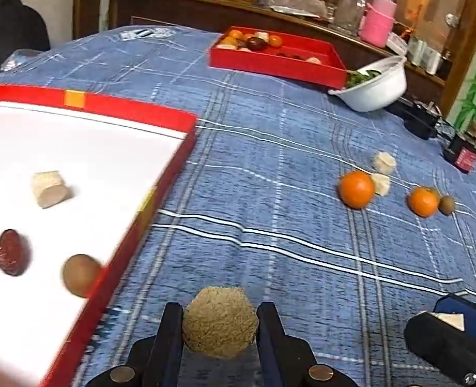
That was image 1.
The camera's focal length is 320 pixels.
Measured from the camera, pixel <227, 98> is 0.397 meters away.
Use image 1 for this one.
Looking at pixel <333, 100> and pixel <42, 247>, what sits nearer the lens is pixel <42, 247>.
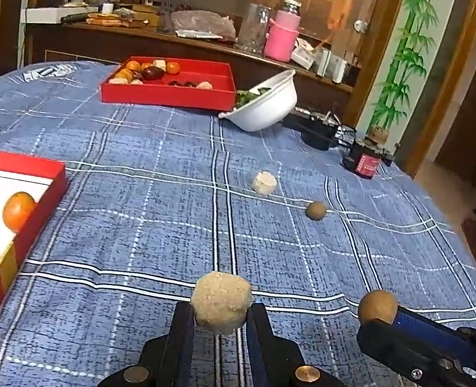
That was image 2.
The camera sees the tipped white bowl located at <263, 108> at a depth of 0.465 meters.
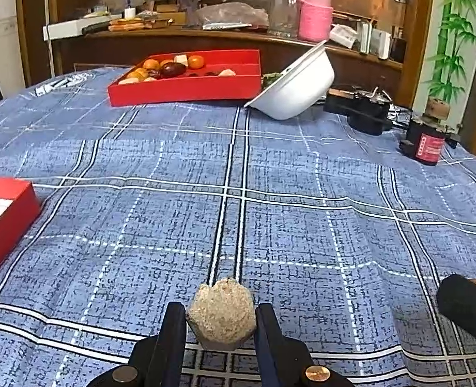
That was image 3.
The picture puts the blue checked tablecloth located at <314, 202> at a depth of 0.271 meters.
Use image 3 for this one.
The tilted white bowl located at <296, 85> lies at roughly 0.365 meters from the camera.
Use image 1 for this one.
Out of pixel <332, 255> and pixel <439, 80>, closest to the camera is pixel <332, 255>.
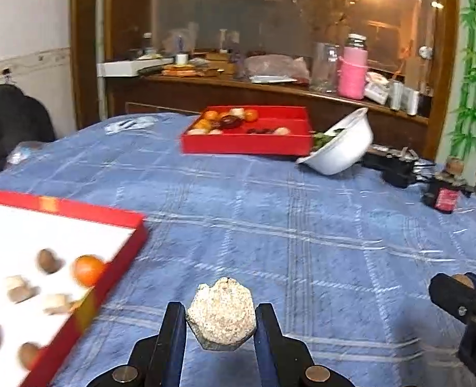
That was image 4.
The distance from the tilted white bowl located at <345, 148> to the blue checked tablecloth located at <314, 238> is 0.176 meters.
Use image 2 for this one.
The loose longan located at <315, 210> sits 0.350 meters from the camera.
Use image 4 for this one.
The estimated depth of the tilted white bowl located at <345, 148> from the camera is 0.454 meters.
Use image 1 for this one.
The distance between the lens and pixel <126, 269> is 0.173 meters.
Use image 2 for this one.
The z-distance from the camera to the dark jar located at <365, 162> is 0.502 meters.
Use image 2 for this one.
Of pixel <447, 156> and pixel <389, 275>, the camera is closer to pixel <389, 275>.
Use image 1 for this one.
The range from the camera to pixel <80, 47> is 0.490 meters.
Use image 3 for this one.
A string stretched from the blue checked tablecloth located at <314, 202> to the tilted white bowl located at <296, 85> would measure 0.167 meters.
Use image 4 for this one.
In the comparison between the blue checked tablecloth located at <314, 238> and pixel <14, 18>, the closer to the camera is the blue checked tablecloth located at <314, 238>.
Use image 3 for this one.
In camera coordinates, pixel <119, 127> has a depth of 0.375 meters.
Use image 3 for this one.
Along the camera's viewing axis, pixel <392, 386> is 0.129 meters out.
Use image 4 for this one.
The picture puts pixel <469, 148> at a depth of 0.824 meters.
